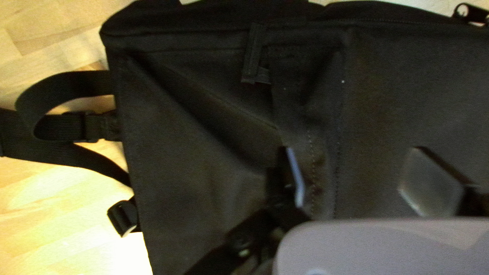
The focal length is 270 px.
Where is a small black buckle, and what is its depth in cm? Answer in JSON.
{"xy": [123, 211], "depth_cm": 29.3}
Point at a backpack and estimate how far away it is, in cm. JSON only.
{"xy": [299, 115], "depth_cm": 24.8}
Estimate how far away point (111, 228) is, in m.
0.337
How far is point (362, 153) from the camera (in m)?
0.257
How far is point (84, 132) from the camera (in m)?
0.281
